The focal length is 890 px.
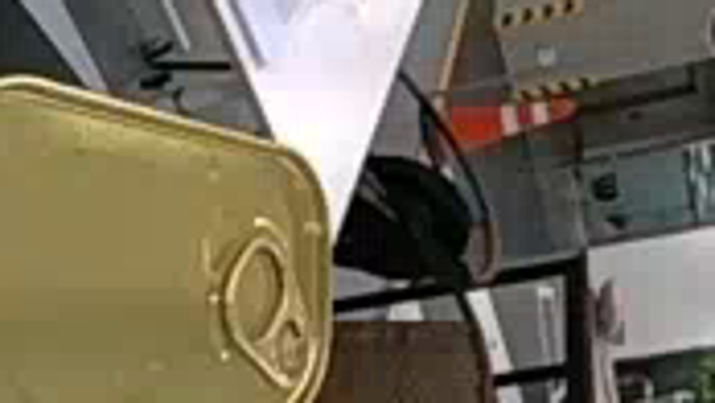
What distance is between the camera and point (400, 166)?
1.695 metres

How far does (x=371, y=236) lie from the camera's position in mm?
1736

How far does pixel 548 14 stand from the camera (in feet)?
24.414

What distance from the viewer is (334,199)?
124.0 centimetres

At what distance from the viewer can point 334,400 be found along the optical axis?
1641 mm

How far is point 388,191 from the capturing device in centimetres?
168.3

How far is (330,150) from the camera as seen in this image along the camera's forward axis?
1.250 metres
